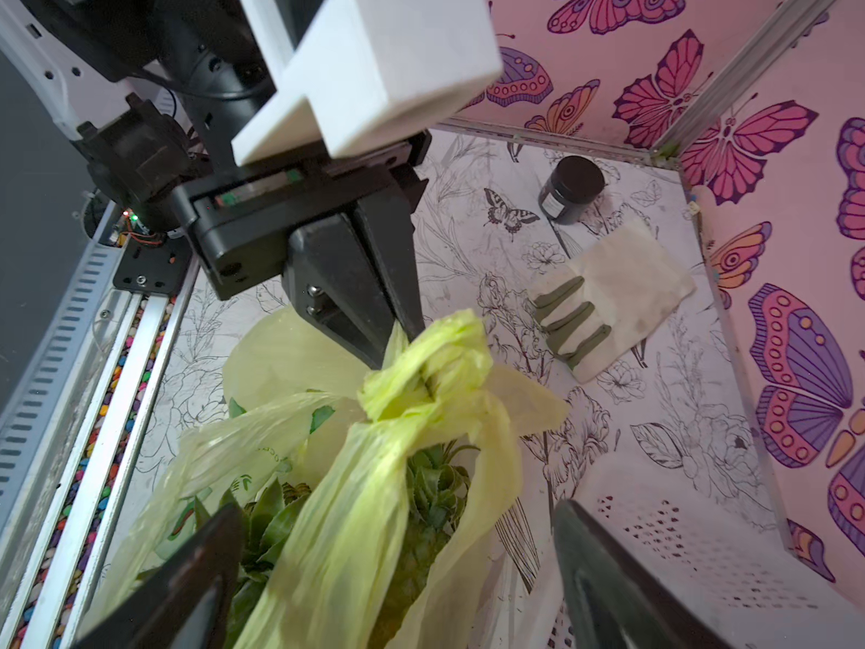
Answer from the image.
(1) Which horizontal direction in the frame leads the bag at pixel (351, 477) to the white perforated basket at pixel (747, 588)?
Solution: right
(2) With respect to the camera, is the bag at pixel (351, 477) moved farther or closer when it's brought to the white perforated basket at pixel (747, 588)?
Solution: farther
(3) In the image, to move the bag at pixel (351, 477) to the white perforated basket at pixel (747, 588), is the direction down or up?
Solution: down
